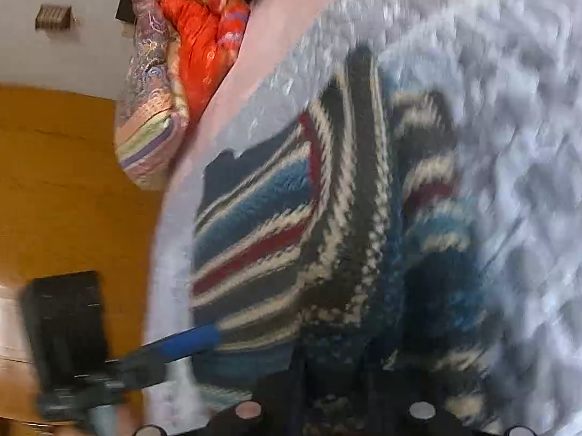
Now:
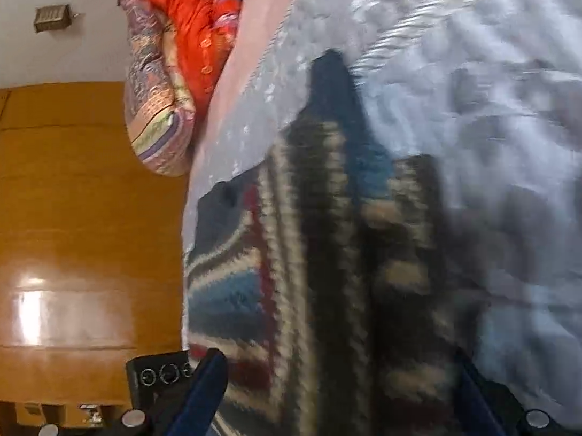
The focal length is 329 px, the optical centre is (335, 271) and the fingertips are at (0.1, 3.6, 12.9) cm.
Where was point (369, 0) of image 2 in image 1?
[397, 8]
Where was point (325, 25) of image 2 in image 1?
[354, 27]
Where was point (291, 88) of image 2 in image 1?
[314, 78]
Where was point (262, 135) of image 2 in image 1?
[276, 120]
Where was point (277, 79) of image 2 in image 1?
[297, 75]
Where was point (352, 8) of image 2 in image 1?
[382, 14]
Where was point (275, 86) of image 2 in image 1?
[295, 80]
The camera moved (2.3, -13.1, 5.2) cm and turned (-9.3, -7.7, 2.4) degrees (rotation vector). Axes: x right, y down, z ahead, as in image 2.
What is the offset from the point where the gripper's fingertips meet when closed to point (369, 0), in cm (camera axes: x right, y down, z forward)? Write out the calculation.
Match in image 1: (397, 8)
Lens distortion: too large to triangulate
Depth by eye ~ 13.3 cm
Right of the camera ~ 1.8 cm
Down from the camera ~ -14.7 cm
From the fingertips = (right, down, depth) - fingertips = (1.8, -14.7, 13.3) - (0.1, 3.6, 12.9) = (1.7, -18.3, 0.4) cm
Between the fingers? no
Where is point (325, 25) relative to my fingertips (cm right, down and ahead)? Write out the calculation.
Match in image 1: (354, 27)
Lens distortion: too large to triangulate
Depth by eye ~ 17.8 cm
Right of the camera ~ -0.7 cm
Down from the camera ~ -16.7 cm
From the fingertips = (right, down, depth) - fingertips = (-0.7, -16.7, 17.8) - (0.1, 3.6, 12.9) = (-0.8, -20.3, 4.9) cm
Between the fingers? no
